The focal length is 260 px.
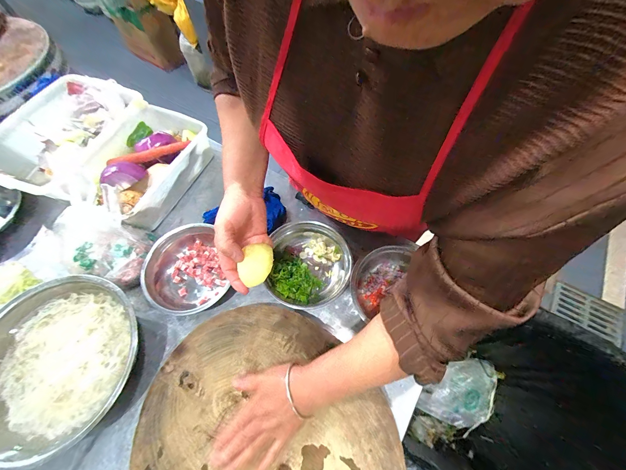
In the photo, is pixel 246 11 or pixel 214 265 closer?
pixel 246 11

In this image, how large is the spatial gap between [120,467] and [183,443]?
0.432ft

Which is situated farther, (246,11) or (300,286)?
(300,286)

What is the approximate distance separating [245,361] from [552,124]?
47.4cm

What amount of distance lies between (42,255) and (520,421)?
1336 mm

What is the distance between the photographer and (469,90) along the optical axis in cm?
18.1

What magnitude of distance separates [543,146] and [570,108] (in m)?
0.02

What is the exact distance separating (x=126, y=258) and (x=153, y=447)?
1.038 feet

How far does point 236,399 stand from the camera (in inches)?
16.58

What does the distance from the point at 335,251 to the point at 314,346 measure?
196mm

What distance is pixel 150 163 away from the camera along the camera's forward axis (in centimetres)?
61.4

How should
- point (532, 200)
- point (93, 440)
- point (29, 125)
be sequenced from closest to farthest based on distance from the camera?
1. point (532, 200)
2. point (93, 440)
3. point (29, 125)

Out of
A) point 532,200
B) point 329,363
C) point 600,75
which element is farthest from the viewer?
point 329,363

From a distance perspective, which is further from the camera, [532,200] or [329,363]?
[329,363]

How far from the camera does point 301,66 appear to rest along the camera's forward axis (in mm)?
232

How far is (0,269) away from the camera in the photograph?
50.4cm

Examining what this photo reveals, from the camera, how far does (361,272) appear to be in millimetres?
529

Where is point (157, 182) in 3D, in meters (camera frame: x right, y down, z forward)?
(-0.334, -0.113, 0.565)

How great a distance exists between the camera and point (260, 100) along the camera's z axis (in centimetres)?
28.3

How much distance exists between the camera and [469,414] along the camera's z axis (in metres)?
0.86

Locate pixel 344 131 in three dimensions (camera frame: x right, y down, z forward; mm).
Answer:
(30, -99, 251)

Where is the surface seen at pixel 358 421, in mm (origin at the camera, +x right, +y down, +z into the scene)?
(69, 285, 403)

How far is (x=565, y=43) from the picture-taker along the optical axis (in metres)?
0.15
